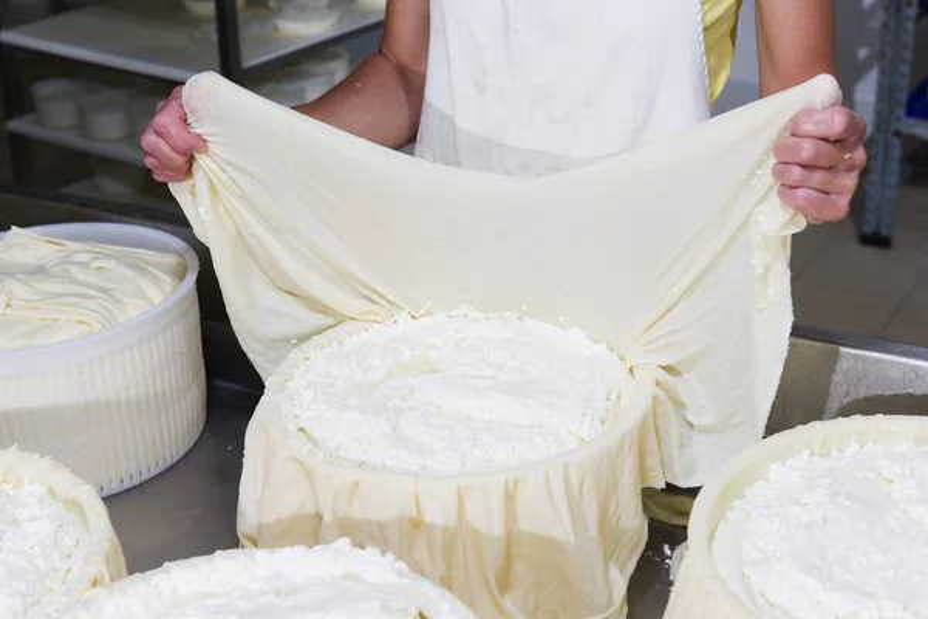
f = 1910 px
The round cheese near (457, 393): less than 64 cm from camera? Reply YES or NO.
NO
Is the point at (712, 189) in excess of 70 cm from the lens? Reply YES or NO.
YES
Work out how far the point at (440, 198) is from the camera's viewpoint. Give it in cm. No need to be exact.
I'd estimate 167 cm.
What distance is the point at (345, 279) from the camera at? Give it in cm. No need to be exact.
That's 175 cm.
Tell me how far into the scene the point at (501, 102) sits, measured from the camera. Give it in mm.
Around 1869 mm.
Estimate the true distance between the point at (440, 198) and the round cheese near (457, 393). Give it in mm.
My estimate is 183 mm.
